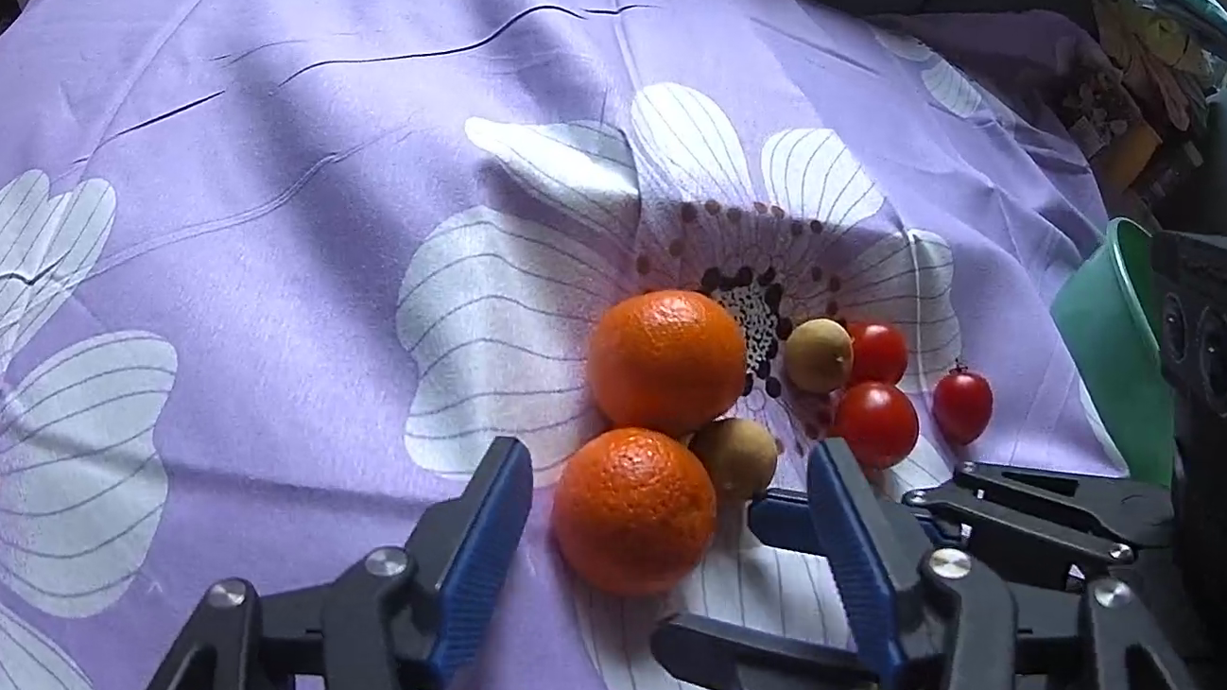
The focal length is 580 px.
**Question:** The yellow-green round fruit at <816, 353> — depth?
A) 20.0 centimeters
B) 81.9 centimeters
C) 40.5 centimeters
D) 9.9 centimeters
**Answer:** A)

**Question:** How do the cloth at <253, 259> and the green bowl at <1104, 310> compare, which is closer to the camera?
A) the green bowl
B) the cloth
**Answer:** B)

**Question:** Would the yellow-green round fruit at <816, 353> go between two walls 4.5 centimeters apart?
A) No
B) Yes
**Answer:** B)

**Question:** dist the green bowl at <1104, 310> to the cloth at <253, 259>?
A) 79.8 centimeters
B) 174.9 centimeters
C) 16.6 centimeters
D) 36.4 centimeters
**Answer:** D)

